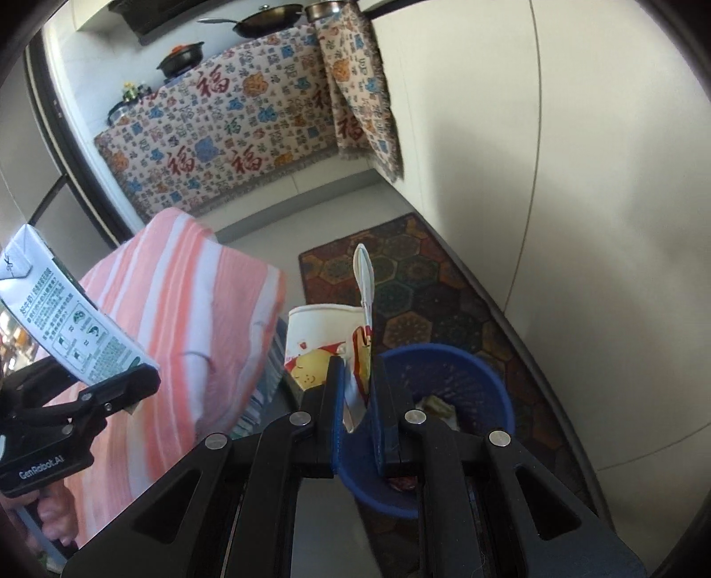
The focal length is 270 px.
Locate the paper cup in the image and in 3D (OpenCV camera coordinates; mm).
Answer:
(319, 343), at (-17, 24, 137)

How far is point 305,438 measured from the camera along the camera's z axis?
72 millimetres

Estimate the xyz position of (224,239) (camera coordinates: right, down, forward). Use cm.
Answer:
(-58.9, -25.3, 114.5)

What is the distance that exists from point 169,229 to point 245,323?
22.0 cm

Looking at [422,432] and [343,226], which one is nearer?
[422,432]

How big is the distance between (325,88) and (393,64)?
1.319 feet

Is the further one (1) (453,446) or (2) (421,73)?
(2) (421,73)

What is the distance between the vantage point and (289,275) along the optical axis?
3.046 ft

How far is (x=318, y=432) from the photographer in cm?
7.5

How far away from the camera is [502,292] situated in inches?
18.96

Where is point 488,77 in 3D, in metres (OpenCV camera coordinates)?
(0.184, -0.294, 0.250)

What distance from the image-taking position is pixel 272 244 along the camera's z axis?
1068mm

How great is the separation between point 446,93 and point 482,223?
0.25m

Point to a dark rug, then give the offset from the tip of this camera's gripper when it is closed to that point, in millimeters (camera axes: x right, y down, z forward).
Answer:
(422, 285), offset (196, -65, 636)

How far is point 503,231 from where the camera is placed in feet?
1.33

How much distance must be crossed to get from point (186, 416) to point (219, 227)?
3.501ft

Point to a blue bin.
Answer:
(485, 377)

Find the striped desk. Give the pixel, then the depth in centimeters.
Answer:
[186,303], 25.8 centimeters

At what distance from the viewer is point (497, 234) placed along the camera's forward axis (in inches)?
17.01

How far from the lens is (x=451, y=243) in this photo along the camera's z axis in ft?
2.17

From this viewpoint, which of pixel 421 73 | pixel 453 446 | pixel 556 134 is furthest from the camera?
pixel 421 73
